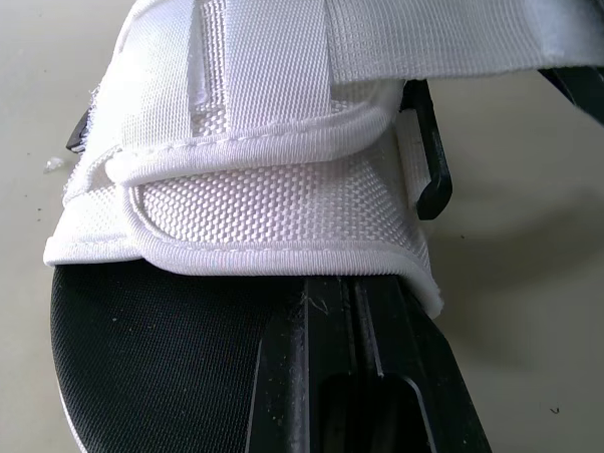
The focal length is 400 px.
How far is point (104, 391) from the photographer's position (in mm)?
85

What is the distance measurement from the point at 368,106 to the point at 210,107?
0.031 metres

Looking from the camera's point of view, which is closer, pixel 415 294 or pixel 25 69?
pixel 415 294

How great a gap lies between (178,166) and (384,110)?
0.042 meters

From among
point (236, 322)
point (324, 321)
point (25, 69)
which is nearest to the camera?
point (324, 321)

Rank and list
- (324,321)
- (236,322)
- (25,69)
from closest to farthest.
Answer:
(324,321) → (236,322) → (25,69)

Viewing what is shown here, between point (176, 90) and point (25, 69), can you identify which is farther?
point (25, 69)

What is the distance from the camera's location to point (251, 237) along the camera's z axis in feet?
0.240

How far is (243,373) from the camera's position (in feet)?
0.275

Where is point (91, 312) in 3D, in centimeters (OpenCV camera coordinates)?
(-5.0, 2.0, 9.3)

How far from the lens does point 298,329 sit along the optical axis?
2.48 inches

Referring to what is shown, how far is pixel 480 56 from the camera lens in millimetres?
77

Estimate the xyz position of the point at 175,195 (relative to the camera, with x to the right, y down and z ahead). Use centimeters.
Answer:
(-2.6, -0.6, 8.0)

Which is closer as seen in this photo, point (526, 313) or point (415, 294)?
point (415, 294)

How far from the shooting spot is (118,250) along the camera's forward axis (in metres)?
0.083

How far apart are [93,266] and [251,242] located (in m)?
0.049

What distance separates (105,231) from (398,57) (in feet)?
0.231

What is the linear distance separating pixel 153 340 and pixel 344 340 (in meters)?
0.051

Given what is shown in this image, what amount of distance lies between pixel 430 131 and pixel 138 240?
0.231 feet

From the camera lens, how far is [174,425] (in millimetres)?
81

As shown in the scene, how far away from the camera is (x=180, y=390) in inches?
3.39

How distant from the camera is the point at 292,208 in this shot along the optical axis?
2.90 inches

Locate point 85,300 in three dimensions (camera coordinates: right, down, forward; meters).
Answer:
(-0.052, 0.018, 0.095)
